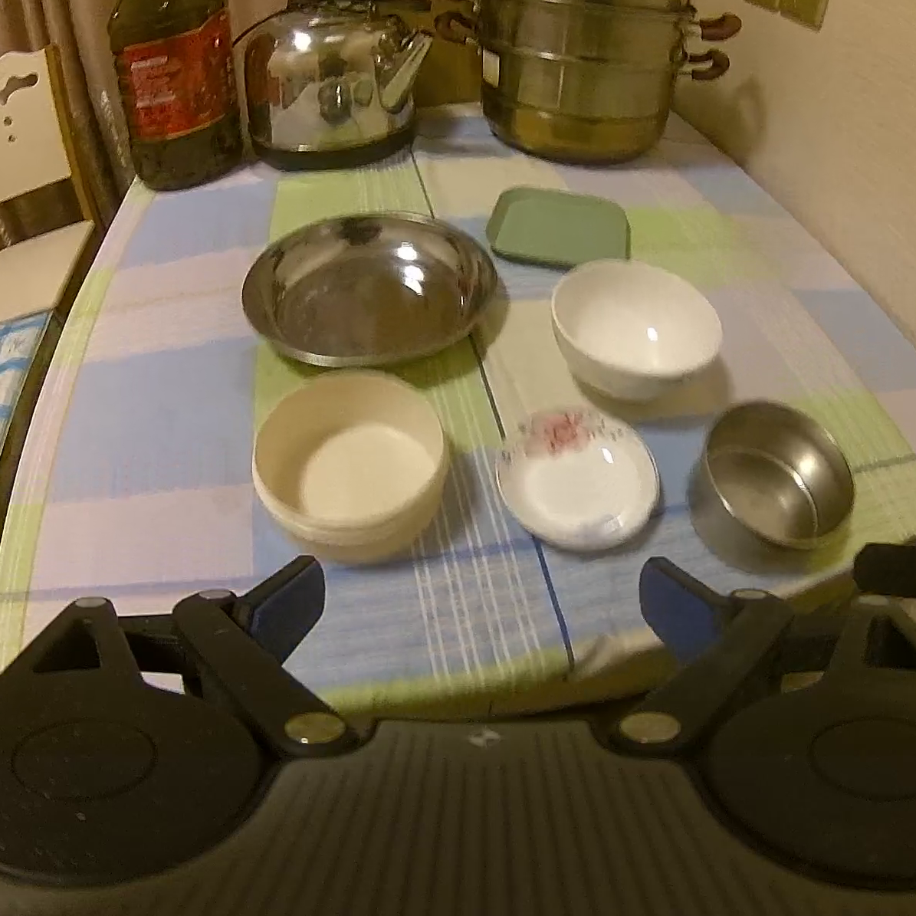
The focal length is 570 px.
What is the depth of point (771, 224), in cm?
62.0
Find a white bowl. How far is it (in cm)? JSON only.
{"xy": [632, 329], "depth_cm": 42.9}
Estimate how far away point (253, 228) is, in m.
0.557
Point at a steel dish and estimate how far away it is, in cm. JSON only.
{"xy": [359, 287], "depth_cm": 48.2}
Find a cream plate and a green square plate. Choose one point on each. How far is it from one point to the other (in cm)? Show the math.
Cream plate: pixel (576, 474), depth ≈ 37.4 cm
Green square plate: pixel (534, 225), depth ≈ 56.1 cm
Gap across the image ≈ 23.8 cm
Depth gap = 56.1 - 37.4 = 18.7 cm
Straight-line distance = √(gap across the image² + depth gap²) = √(23.8² + 18.7²) = 30.3 cm
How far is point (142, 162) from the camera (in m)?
0.579
